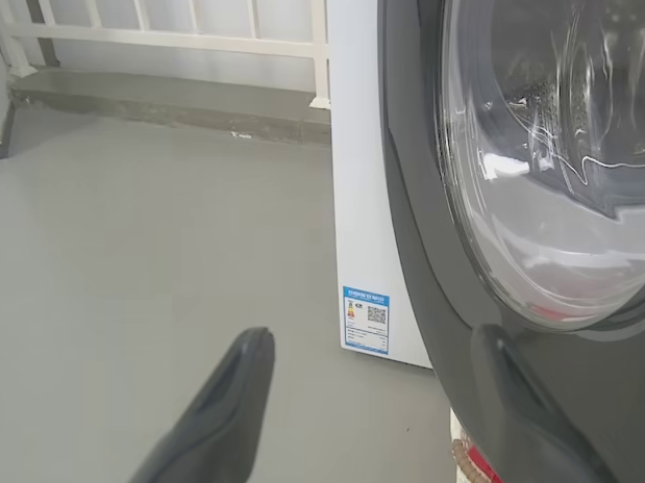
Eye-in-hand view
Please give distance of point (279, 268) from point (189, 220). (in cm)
27.1cm

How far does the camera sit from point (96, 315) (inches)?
32.7in

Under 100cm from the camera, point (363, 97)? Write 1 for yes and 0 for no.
1

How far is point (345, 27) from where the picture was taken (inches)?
19.1in

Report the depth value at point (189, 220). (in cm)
107.1cm

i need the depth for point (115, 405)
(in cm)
67.8cm

